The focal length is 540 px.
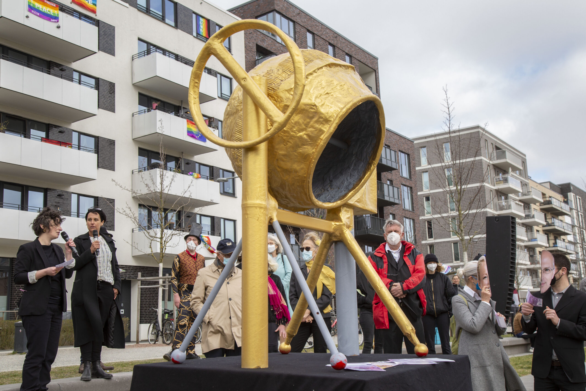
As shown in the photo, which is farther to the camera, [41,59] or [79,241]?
[41,59]

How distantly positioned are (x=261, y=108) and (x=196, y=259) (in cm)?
525

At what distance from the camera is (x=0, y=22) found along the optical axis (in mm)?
20078

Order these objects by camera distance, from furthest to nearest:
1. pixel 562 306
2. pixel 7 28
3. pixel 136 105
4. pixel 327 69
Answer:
pixel 136 105, pixel 7 28, pixel 562 306, pixel 327 69

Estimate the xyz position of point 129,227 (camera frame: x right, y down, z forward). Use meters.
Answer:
(-7.35, 1.43, 24.42)

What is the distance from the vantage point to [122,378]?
6.20 metres

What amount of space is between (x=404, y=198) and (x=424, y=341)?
121 feet

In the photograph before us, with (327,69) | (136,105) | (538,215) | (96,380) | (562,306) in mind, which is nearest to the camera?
(327,69)

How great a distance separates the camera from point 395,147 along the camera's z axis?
1703 inches

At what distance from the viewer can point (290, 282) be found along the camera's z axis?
7180mm

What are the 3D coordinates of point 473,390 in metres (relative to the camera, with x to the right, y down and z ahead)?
(1.65, 1.79, 4.98)

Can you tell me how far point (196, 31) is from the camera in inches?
1136

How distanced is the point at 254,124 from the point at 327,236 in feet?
3.54

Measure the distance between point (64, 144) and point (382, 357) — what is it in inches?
831

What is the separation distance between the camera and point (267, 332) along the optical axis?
10.8 feet

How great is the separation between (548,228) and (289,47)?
7226cm

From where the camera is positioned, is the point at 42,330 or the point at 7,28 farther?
the point at 7,28

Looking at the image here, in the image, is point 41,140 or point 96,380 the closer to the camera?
point 96,380

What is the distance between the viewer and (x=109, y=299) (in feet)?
20.5

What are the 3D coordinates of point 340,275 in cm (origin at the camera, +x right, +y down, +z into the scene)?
(36, 62, 419)

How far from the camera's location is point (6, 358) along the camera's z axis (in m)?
12.5

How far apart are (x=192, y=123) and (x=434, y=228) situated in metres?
37.8

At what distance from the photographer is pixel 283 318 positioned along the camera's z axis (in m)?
5.80
